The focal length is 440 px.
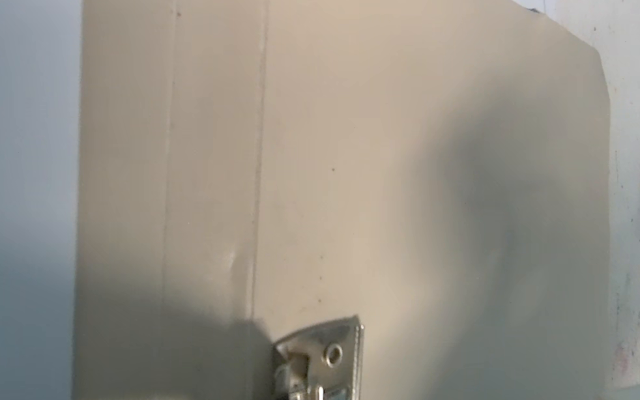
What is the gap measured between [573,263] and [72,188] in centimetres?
23.5

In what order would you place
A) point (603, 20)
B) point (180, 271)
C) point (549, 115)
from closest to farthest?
point (180, 271)
point (549, 115)
point (603, 20)

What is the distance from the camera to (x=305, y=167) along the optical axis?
104 millimetres

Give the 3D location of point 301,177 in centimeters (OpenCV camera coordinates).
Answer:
(-0.5, -0.5, 10.4)

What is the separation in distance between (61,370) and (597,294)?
0.277 metres

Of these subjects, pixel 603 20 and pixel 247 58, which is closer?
pixel 247 58

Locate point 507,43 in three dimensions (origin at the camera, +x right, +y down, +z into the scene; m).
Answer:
(0.073, -0.058, 0.177)

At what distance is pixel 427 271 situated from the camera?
140mm

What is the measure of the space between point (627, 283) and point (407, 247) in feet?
0.841

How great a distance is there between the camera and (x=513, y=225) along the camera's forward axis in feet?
0.592

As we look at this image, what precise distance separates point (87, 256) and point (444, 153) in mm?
108

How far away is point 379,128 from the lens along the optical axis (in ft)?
0.397

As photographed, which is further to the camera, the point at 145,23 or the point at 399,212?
the point at 399,212

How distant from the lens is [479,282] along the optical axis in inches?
6.36

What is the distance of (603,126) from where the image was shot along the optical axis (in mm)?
265

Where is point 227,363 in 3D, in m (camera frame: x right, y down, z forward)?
(-0.021, 0.033, 0.097)

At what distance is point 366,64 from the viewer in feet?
0.382

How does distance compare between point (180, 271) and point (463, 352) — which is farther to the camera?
point (463, 352)

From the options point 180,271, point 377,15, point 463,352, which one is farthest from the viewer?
point 463,352

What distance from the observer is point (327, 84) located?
0.107 meters

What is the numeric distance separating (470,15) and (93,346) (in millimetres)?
149

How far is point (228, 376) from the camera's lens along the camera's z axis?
9.7 centimetres
